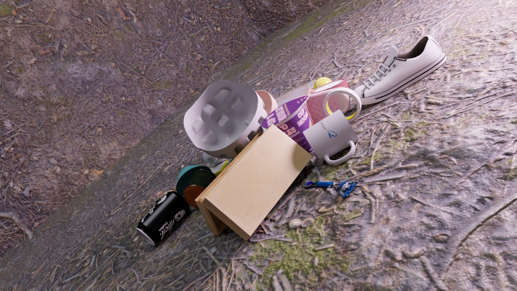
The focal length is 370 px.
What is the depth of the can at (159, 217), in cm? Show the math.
Edges: (143, 236), (183, 197)
Real size across the view ≈ 16.0 cm
Size in pixels = √((183 - 143)² + (236 - 197)²) = 56 px
Depth = focal length · real size / size in pixels = 370 · 16.0 / 56 = 105.7 cm
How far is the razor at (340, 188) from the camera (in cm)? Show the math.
Edges: (303, 185), (356, 185)
Real size across the view ≈ 10.8 cm
Size in pixels = 356 - 303 = 53 px
Depth = focal length · real size / size in pixels = 370 · 10.8 / 53 = 75.4 cm
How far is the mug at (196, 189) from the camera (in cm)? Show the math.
Edges: (210, 170), (189, 204)
Real size across the view ≈ 11.7 cm
Size in pixels = √((210 - 189)² + (204 - 170)²) = 40 px
Depth = focal length · real size / size in pixels = 370 · 11.7 / 40 = 108.2 cm
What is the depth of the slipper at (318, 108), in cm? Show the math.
Edges: (277, 101), (349, 104)
Real size across the view ≈ 19.8 cm
Size in pixels = √((349 - 277)² + (104 - 101)²) = 72 px
Depth = focal length · real size / size in pixels = 370 · 19.8 / 72 = 101.8 cm
